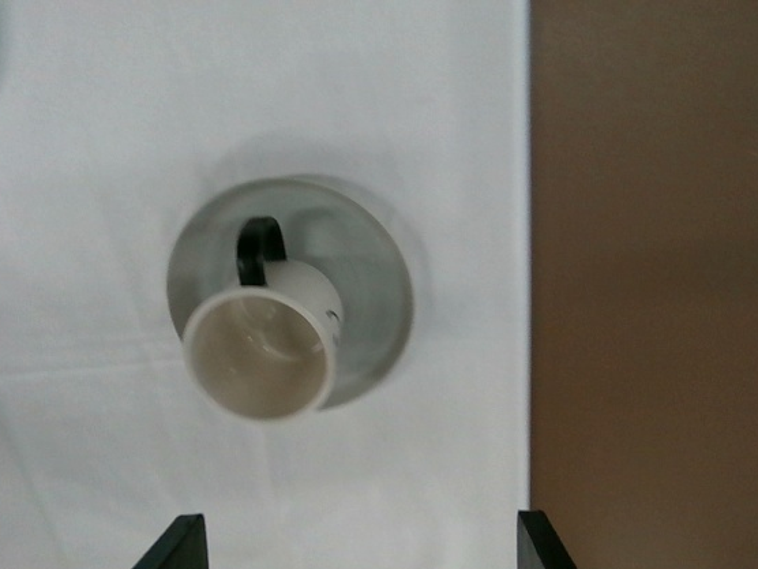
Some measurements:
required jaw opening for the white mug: 8 cm.
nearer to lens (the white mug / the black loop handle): The black loop handle.
